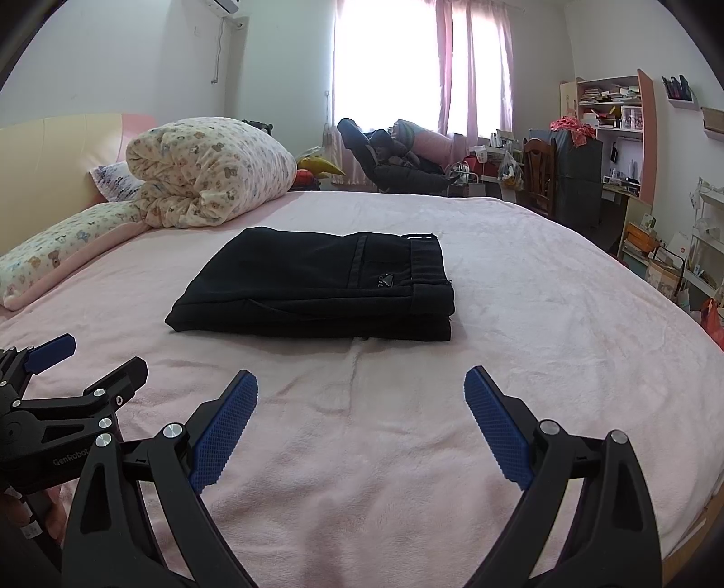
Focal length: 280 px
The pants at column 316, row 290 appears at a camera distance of 28.2 cm.
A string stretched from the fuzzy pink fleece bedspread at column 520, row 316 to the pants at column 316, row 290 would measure 25.8 cm.
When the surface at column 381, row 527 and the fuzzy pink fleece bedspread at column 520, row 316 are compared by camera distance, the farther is the fuzzy pink fleece bedspread at column 520, row 316.
